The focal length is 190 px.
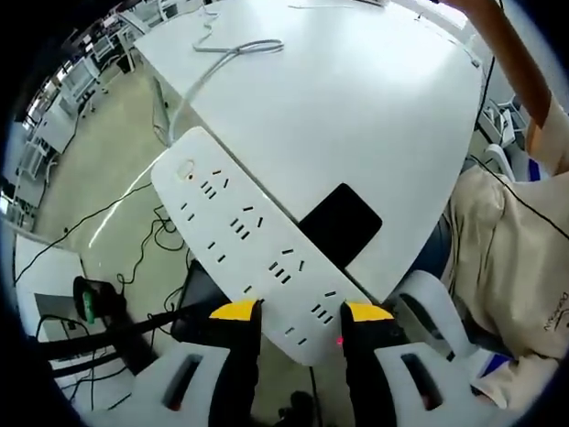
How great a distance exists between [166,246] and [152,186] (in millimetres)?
395

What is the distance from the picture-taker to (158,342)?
0.75m

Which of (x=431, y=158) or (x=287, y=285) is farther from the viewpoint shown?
(x=431, y=158)

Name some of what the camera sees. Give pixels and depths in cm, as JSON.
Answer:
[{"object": "white power strip", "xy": [248, 241], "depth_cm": 13.3}, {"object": "black mounting bracket", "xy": [340, 223], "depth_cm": 14.7}, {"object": "white table", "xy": [377, 104], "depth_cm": 18.6}]

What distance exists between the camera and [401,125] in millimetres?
178

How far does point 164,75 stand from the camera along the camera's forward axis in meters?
0.22

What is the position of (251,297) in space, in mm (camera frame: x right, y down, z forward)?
(-24, 59, 125)

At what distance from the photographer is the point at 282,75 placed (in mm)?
199

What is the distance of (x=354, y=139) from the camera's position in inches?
6.68

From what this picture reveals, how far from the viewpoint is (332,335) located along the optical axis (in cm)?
11.4

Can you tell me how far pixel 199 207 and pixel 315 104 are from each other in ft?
0.51

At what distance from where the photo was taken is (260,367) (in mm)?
743

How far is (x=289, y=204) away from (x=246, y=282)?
0.223ft

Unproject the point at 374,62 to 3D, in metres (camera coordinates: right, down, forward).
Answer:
(0.142, -0.250, 0.219)

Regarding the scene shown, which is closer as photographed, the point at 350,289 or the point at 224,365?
the point at 224,365

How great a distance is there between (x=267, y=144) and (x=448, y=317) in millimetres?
354

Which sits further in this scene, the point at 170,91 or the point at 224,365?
the point at 170,91

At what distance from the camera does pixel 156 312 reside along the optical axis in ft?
2.62
